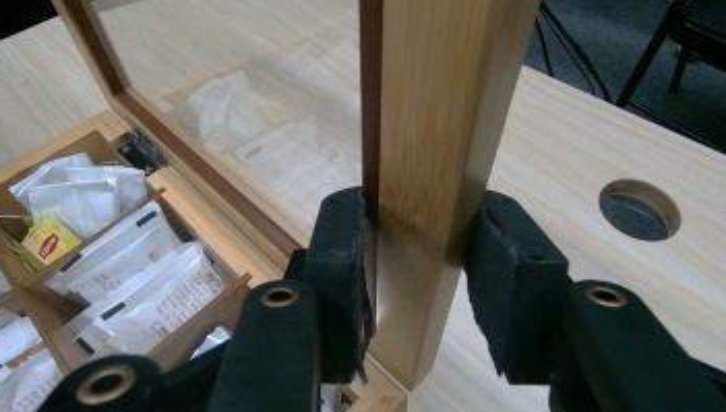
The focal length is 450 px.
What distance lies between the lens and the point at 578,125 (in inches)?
13.16

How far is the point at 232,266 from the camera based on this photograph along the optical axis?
0.19 m

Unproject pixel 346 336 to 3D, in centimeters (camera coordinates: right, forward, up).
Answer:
(-0.3, 7.5, -2.1)

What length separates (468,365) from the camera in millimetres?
236

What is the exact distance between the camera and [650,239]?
0.28 m

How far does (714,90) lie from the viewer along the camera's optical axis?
1.23 m

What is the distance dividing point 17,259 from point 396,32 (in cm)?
22.8

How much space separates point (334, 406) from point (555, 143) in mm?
247

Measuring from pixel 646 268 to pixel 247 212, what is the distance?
23.1 centimetres

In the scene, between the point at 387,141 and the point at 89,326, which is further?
the point at 89,326

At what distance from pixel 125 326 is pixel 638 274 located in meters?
0.27

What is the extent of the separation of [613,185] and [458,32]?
290 millimetres

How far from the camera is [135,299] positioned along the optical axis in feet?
0.65

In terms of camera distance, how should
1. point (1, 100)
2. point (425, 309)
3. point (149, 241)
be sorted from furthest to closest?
point (1, 100) > point (149, 241) > point (425, 309)

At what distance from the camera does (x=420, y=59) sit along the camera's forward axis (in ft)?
0.22

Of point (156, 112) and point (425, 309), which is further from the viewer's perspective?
point (156, 112)

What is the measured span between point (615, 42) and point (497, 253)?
1.61 meters

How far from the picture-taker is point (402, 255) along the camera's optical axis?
100 mm

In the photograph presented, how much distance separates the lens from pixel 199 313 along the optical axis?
0.18 m

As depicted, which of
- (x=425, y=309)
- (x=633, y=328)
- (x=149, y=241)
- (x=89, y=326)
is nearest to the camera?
(x=633, y=328)

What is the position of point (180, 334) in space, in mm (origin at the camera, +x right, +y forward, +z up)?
(-71, 177, -50)

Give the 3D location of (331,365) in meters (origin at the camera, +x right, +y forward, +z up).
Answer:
(-0.005, 0.076, -0.027)

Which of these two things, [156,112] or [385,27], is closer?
[385,27]
